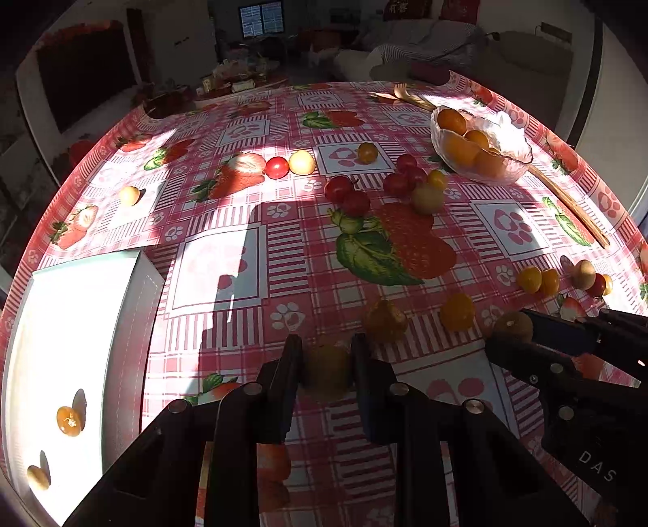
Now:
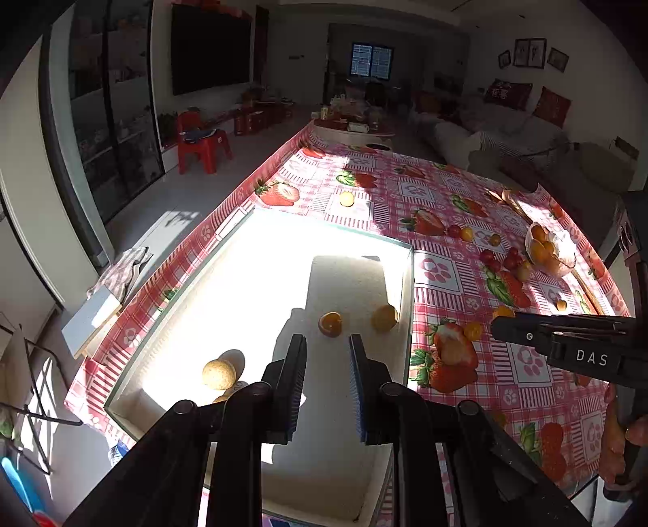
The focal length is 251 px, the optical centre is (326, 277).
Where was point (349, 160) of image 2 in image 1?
[175, 131]
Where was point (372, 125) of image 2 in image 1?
[259, 77]
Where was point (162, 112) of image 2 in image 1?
[55, 154]
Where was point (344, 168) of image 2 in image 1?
[162, 146]
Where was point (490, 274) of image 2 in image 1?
[348, 223]
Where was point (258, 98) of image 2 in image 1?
[149, 96]
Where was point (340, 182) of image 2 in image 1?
[145, 170]
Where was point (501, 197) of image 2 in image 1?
[395, 95]
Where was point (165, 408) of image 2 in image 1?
out of view
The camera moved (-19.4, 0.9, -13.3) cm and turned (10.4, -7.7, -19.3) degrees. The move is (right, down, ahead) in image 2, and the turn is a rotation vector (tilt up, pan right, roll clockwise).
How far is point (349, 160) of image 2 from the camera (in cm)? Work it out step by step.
Same point in image 1: (175, 131)
Lens distortion: too large to triangulate
Depth: about 56.2 cm
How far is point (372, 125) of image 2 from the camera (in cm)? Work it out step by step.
Same point in image 1: (259, 77)
Lens distortion: too large to triangulate
Depth: about 169.3 cm
